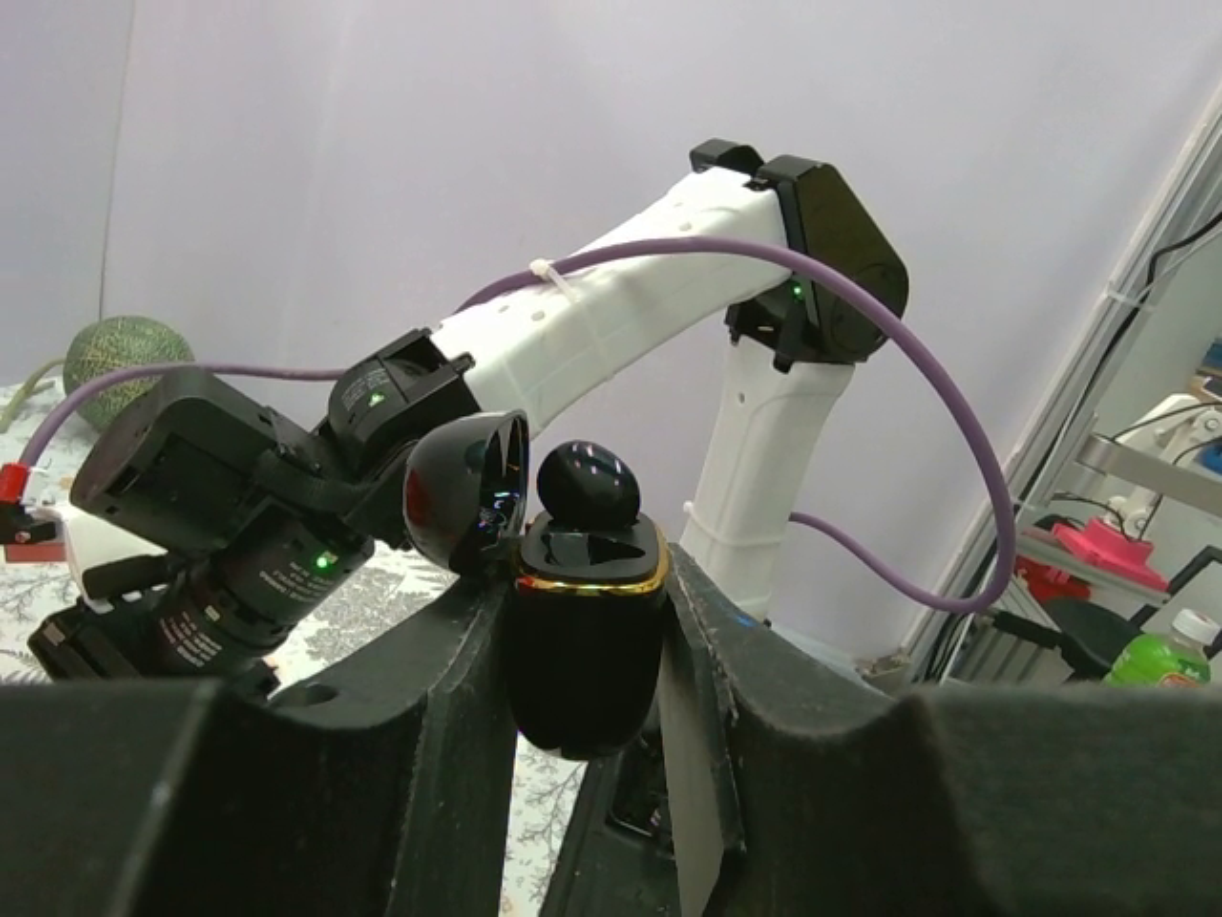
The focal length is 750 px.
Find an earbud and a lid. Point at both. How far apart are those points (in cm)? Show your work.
Earbud: at (587, 488), depth ≈ 13.2 cm
Lid: at (1190, 621), depth ≈ 64.7 cm
Offset in the image plane ≈ 53.8 cm
Depth offset = 64.7 − 13.2 = 51.5 cm
Total distance = √(offset in the image plane² + depth offset²) = √(53.8² + 51.5²) = 74.5 cm
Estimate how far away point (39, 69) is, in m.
0.733
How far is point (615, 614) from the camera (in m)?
0.117
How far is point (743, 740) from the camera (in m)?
0.042
